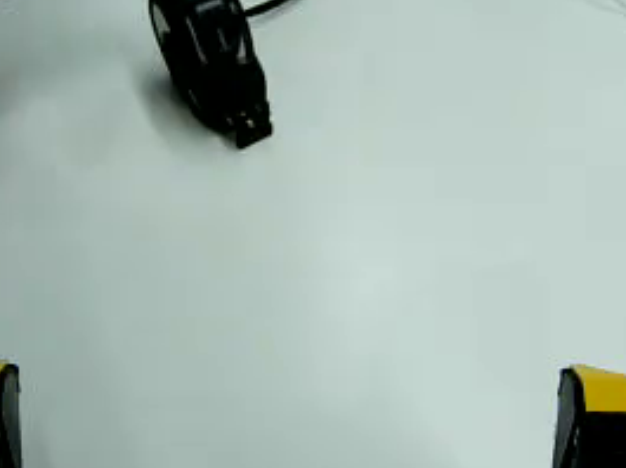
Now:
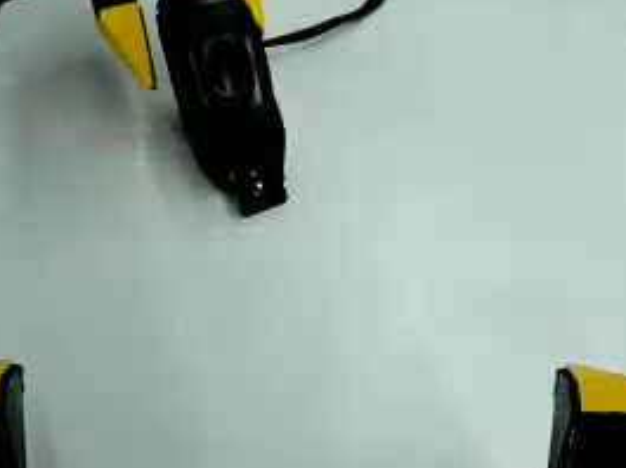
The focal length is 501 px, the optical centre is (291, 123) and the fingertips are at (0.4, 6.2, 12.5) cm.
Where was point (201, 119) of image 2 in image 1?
[198, 75]
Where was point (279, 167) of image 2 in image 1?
[264, 108]
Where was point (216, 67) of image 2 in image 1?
[212, 27]
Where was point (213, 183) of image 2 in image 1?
[210, 128]
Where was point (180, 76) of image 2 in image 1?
[175, 42]
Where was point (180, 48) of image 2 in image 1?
[178, 15]
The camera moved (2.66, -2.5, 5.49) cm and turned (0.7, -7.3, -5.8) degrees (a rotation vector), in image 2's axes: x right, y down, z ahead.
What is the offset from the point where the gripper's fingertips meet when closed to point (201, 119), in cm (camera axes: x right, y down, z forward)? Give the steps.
Same point in image 1: (198, 75)
Lens distortion: small
Corrected for the turn = (198, 75) rotated by (-0.7, 7.3, 5.8) degrees = (268, 76)
Disparity in x = 268 - 201 = 67 px
Pixels from centre = 268 - 291 = -23 px
Depth = (focal length × move right - pixels from centre × move ahead) / disparity = (501 × 2.66 - (-23) × 5.49) / 67 = (1332.66 - (-126.27)) / 67 = 1458.93 / 67 = 21.8 cm
Right of the camera = (x - centre x) × depth / focal length = (201 - 291) × 21.8 / 501 = -3.9 cm
Down from the camera = (y - centre y) × depth / focal length = (119 - 123) × 21.8 / 501 = -0.2 cm
From the fingertips = (right, down, depth) - fingertips = (-3.9, -0.2, 21.8) - (0.4, 6.2, 12.5) = (-4.3, -6.4, 9.3) cm
Is that point where the fingertips would close? no
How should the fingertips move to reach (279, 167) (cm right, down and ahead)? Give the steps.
Same point in image 1: (264, 108)
Lens distortion: small
Corrected for the turn = (264, 108) rotated by (-0.7, 7.3, 5.8) degrees = (329, 115)
Disparity in y = 115 - 167 = -52 px
Pixels from centre = 115 - 123 = -8 px
Depth = (focal length × move down - pixels from centre × move ahead) / disparity = (501 × (-2.5) - (-8) × 5.49) / (-52) = (-1252.5 - (-43.92)) / (-52) = -1208.58 / (-52) = 23.2 cm
Right of the camera = (x - centre x) × depth / focal length = (279 - 291) × 23.2 / 501 = -0.6 cm
Down from the camera = (y - centre y) × depth / focal length = (167 - 123) × 23.2 / 501 = 2.0 cm
From the fingertips = (right, down, depth) - fingertips = (-0.6, 2.0, 23.2) - (0.4, 6.2, 12.5) = (-1.0, -4.2, 10.7) cm
Is that point where the fingertips would close? no
